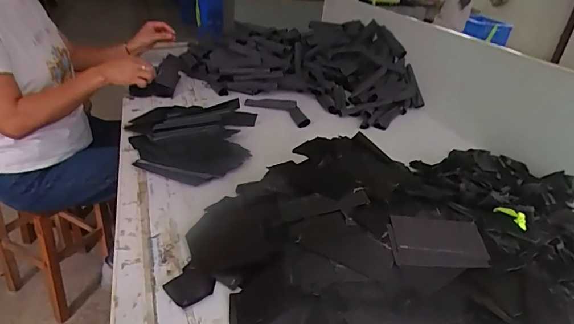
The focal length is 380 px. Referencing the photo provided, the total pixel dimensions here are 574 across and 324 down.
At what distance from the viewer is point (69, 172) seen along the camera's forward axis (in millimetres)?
1101

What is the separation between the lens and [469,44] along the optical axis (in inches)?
49.44

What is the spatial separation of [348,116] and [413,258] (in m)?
0.71

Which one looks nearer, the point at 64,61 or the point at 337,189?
the point at 337,189

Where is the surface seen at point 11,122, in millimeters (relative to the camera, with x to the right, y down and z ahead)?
(-645, -93, 891)

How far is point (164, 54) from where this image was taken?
166.2 centimetres

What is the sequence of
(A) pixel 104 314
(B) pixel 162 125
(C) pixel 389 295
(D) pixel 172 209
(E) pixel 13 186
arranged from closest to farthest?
(C) pixel 389 295 < (D) pixel 172 209 < (B) pixel 162 125 < (E) pixel 13 186 < (A) pixel 104 314

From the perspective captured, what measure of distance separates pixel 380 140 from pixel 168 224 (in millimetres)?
625

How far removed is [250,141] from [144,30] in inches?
28.90

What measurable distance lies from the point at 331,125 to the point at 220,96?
1.237 feet

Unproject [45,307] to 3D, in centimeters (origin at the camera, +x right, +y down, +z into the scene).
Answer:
(-92.4, 55.6, 145.7)

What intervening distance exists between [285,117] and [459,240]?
722 mm

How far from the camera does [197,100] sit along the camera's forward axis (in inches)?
45.90

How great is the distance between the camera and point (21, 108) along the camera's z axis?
0.89 meters

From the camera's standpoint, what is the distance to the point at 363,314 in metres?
0.42

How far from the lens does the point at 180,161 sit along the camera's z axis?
0.77 metres

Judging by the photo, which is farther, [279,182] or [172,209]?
[172,209]

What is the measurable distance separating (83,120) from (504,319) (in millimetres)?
1230

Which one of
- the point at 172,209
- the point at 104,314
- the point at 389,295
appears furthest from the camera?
the point at 104,314

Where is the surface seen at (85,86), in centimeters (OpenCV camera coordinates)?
(-52.1, -19.3, 98.3)

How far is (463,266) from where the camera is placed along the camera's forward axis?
0.45 meters

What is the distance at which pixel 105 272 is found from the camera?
1374mm

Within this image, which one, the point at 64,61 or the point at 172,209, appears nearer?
the point at 172,209
